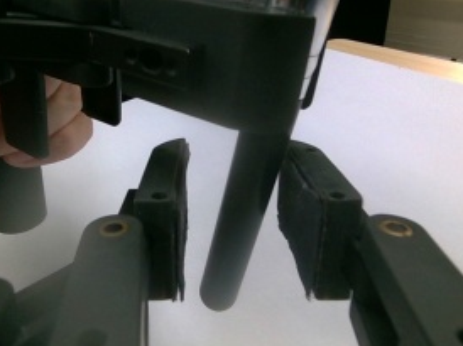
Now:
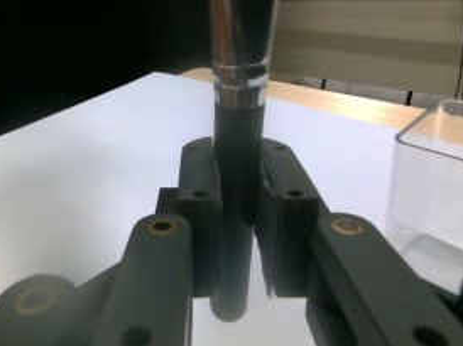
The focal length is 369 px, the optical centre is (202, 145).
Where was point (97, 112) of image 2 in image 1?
hidden
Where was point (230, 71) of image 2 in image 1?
moved
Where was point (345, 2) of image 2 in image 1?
out of view
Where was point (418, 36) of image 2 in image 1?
out of view
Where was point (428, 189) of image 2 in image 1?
out of view
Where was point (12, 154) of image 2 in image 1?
[138, 128]
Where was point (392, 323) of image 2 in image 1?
on the gripper
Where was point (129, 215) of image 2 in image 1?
hidden
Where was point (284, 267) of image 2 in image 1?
on the gripper
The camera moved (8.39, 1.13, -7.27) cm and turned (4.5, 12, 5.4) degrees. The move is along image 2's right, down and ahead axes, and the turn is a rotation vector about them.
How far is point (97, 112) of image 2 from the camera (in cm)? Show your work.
In image 1: hidden, so can't triangulate
Estimated depth ≈ 54.2 cm
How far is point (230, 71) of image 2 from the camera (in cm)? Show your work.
In image 1: it moved, so can't triangulate
Estimated depth ≈ 7.0 cm
